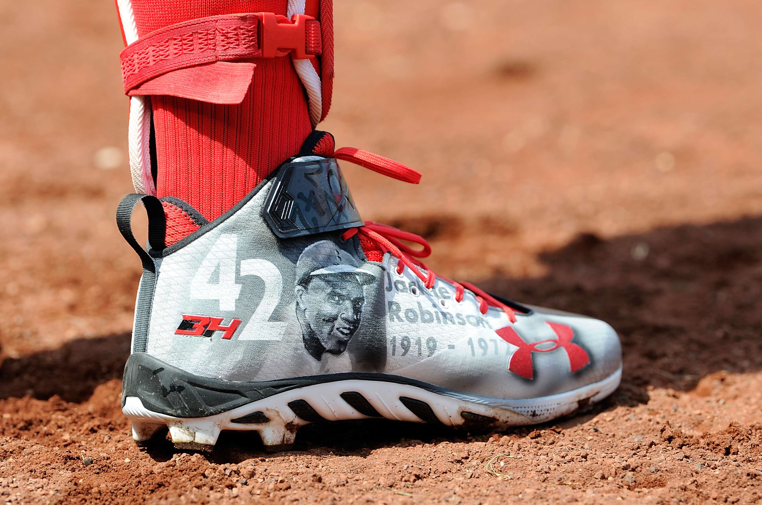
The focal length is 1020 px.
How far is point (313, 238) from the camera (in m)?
0.651
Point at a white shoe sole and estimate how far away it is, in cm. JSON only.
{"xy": [354, 404], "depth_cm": 65.7}
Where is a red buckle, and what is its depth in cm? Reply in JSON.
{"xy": [289, 36], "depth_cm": 63.4}
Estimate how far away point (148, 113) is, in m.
0.650
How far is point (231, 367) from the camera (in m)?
0.631
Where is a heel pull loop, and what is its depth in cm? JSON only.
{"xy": [152, 225], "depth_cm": 63.0}
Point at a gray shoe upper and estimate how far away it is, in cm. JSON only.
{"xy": [350, 318], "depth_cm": 64.9}
